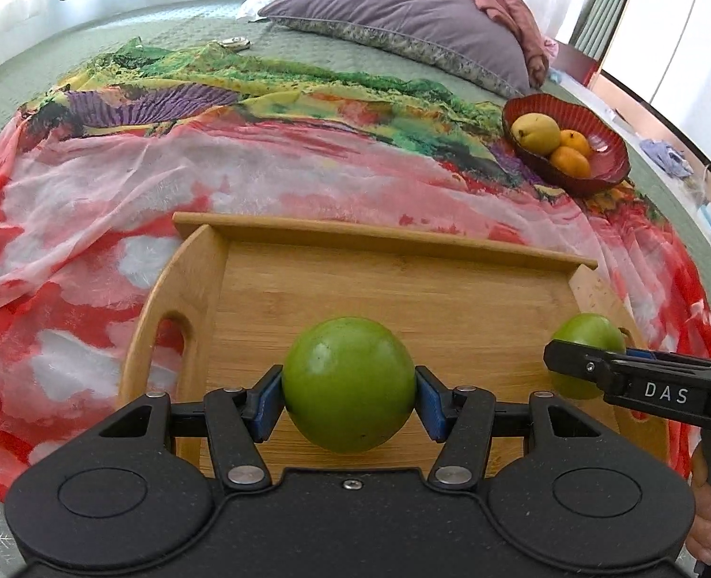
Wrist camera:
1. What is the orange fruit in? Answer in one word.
Bowl
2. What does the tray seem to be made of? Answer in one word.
Wood
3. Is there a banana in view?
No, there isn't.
4. What's the depth of the green apple at pixel 348,372 in this frame? Reply in plain English.
11.6 centimetres.
